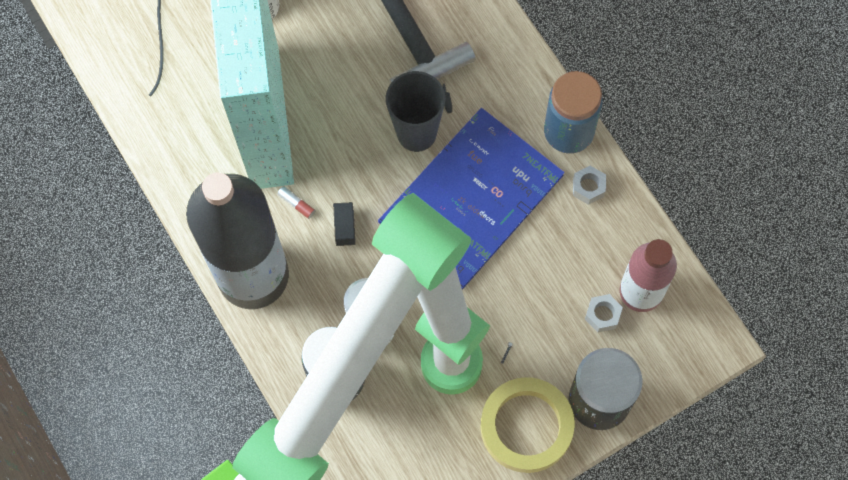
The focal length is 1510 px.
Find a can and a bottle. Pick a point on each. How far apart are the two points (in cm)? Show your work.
Can: pixel (605, 388), depth ≈ 167.6 cm
Bottle: pixel (238, 239), depth ≈ 159.5 cm
Difference across the image ≈ 43.0 cm
Depth difference = 167.6 - 159.5 = 8.1 cm
Distance = √(difference across the image² + depth difference²) = √(43.0² + 8.1²) = 43.8 cm
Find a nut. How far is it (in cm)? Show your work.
Location: (594, 176)
Edges: (589, 166), (589, 203)
Size in the image = 203 - 166 = 37 px
True size ≈ 4.7 cm
Depth = focal length × true size / size in the image = 1510 × 4.7 / 37 = 191.8 cm
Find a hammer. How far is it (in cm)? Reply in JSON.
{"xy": [422, 46], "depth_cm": 190.2}
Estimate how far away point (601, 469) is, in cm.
238.8
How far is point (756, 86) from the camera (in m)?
2.59
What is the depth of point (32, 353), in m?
2.46
